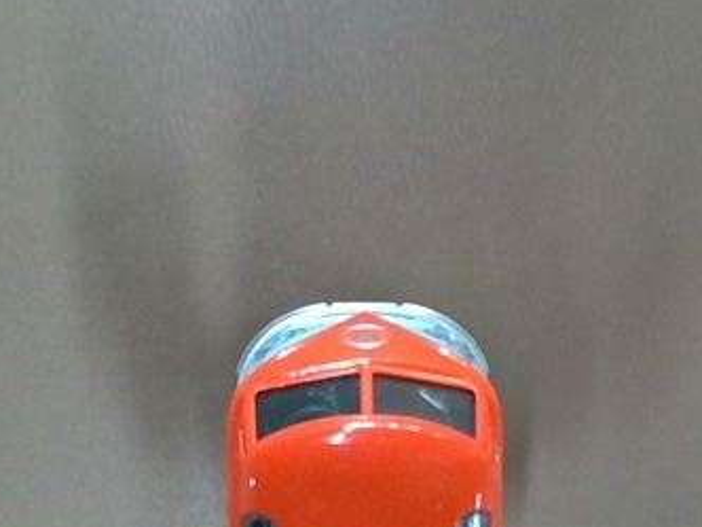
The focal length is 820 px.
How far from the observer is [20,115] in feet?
0.532

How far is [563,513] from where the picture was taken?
17.0cm

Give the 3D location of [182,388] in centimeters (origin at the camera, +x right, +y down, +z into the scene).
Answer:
(-3.4, 2.5, 16.7)

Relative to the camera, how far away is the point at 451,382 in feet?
0.433

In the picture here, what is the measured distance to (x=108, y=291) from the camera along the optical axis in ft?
0.543

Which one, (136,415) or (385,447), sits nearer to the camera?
(385,447)

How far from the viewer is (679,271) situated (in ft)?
0.543

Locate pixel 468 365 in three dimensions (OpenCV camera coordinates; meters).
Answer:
(0.020, 0.017, 0.138)

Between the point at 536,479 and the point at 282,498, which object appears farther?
the point at 536,479

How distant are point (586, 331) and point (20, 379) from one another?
115 mm

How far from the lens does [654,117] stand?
16.3 centimetres

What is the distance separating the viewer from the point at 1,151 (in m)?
0.163

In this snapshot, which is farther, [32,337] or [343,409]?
[32,337]

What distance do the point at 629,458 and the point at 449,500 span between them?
0.205 feet

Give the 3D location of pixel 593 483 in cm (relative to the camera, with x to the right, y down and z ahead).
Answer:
(5.2, 4.7, 17.0)

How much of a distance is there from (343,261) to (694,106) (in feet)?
0.253

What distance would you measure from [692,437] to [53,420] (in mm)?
133

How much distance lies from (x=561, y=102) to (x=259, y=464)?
91 mm

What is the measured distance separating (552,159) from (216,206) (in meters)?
0.067

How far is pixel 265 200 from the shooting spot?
0.537ft

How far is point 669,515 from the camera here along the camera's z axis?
170 mm
